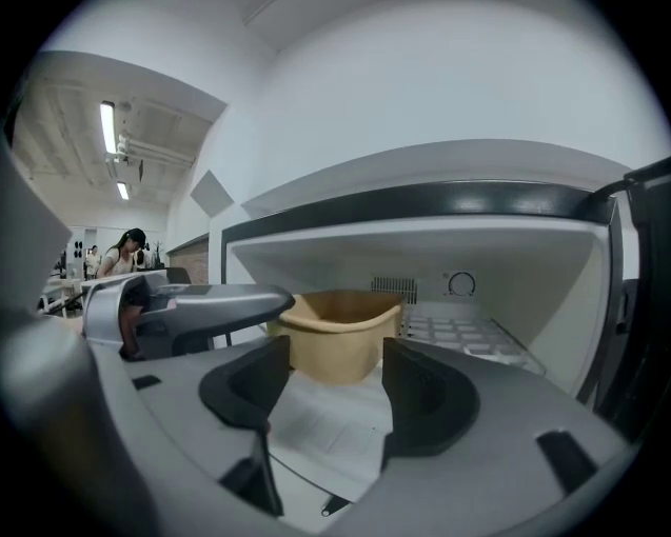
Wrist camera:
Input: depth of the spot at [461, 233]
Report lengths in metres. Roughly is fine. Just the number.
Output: 0.08
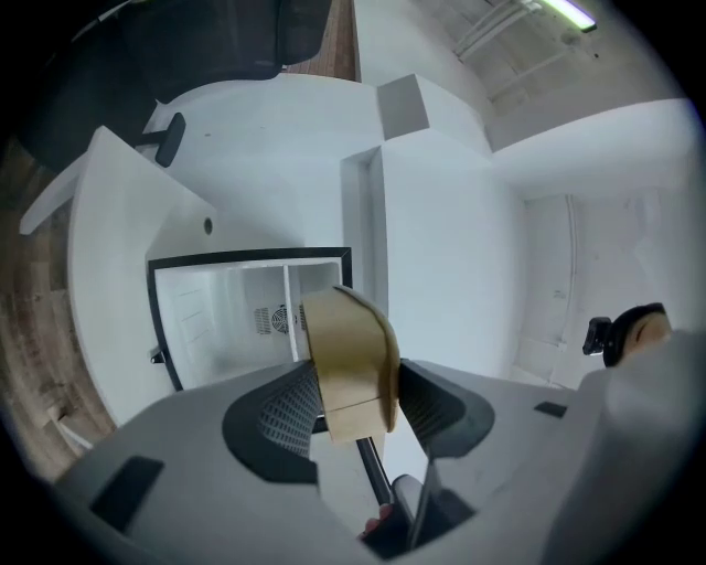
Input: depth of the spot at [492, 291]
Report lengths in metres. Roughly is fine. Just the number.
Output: 0.95
